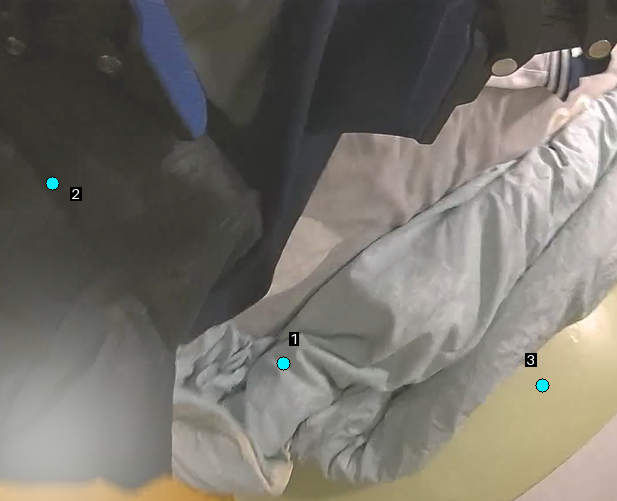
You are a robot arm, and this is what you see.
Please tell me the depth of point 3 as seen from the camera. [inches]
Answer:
roughly 25.8 inches
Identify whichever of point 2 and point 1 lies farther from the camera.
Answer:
point 1
